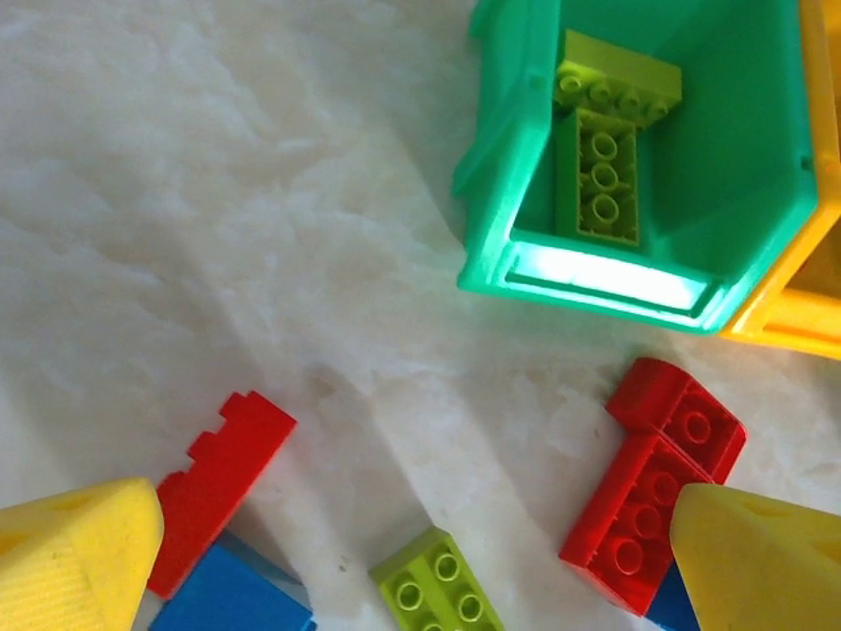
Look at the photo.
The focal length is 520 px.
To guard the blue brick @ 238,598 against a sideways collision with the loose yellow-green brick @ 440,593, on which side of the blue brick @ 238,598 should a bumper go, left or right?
Right
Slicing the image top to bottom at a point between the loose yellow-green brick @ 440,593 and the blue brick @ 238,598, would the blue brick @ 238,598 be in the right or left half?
Left
